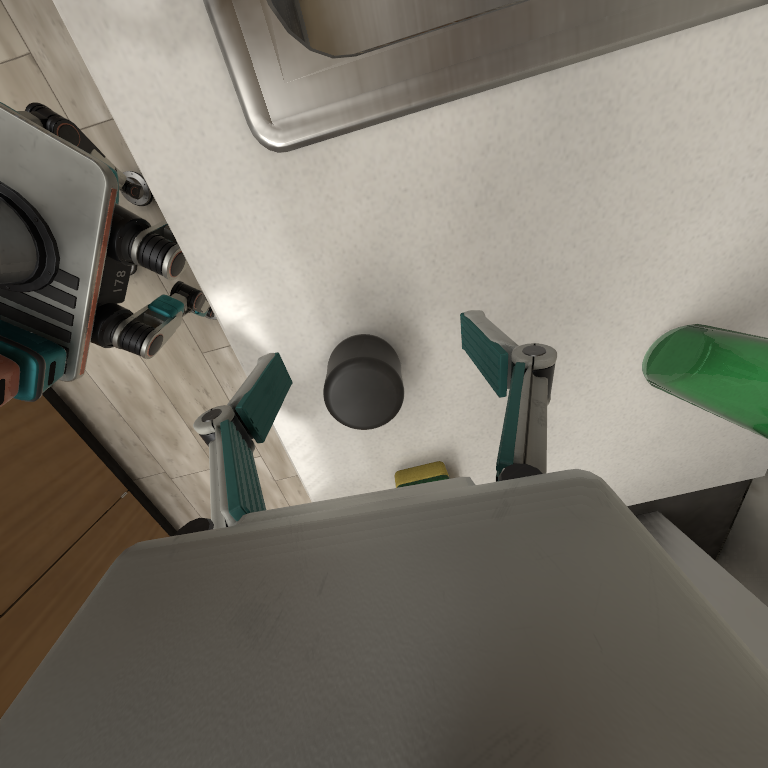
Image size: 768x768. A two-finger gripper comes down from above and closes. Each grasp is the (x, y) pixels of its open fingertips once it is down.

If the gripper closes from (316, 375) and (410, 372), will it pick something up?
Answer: Yes

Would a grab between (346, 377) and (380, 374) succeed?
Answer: No

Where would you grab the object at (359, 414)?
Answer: [[315, 379], [412, 381]]

